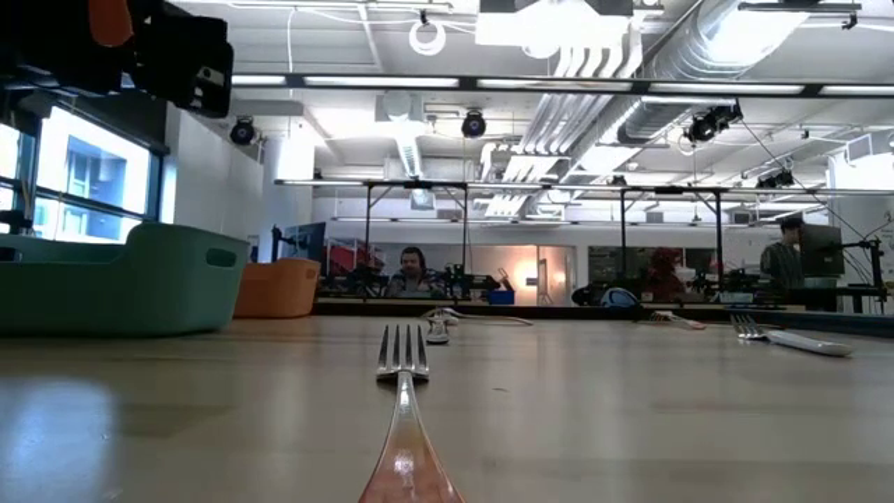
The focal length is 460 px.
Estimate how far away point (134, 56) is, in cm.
28.4
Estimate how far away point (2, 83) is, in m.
0.283
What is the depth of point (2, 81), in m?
0.281
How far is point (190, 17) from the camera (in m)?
0.250
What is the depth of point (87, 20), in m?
0.211
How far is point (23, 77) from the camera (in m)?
0.268
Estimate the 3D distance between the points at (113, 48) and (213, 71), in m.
0.059
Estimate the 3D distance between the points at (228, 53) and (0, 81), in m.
0.133
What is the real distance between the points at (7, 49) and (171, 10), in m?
0.089
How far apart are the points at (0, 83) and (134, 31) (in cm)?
9.1
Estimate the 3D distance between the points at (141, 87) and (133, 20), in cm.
8.6
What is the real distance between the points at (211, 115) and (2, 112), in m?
0.143
